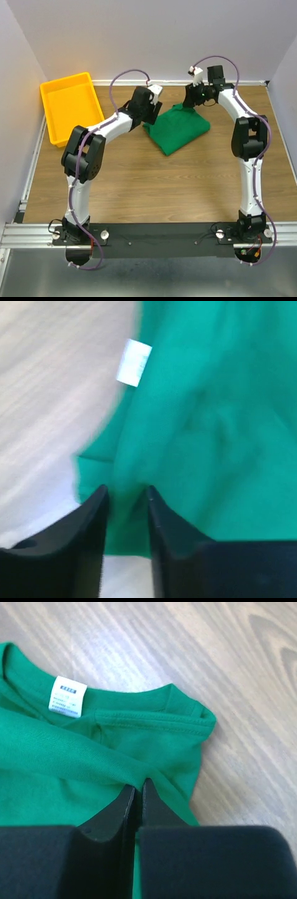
Work out how far the white neck tag seen at (134,361) is from the camera's viewpoint. (Unit: meters) 0.207
Depth of the spot at (50,517) from the viewer, in meters? 0.209
is the camera less than 0.09 m away from the spot at (97,470)
Reply YES or NO. NO
I'm checking: the spot at (203,412) further than 0.1 m from the camera? Reply YES or NO. YES
what depth is the spot at (256,307) at
(Unit: meters) 0.203
How far away from the viewer does the spot at (172,315) sit, in meters? 0.189
Guess how far the spot at (189,317) is from the lens. (Unit: meters) 0.189
